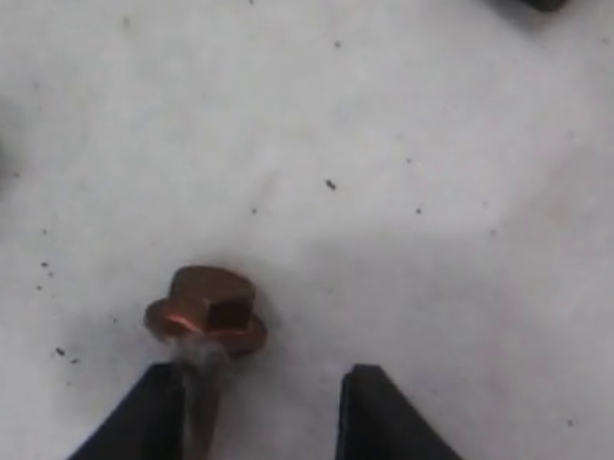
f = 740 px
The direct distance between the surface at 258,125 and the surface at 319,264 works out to 2.5 cm.
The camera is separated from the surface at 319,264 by 12.2 cm.
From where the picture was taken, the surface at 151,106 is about 11.8 cm away.
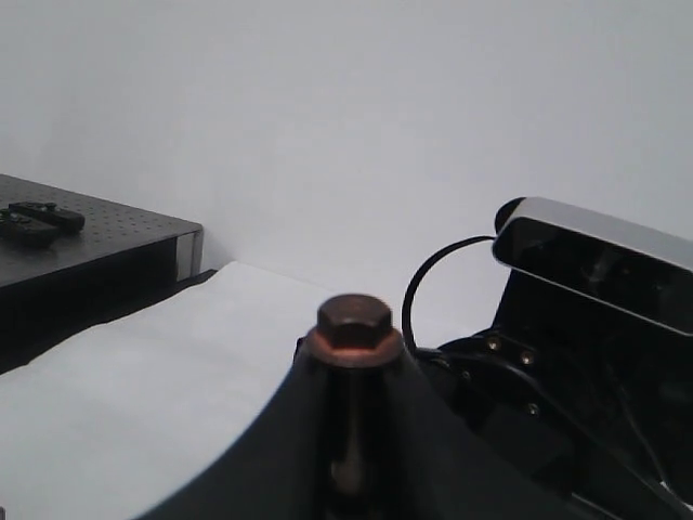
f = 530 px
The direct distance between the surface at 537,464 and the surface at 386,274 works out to 60.8 cm.
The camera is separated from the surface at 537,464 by 16.0 cm.
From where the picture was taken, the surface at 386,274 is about 76.8 cm away.
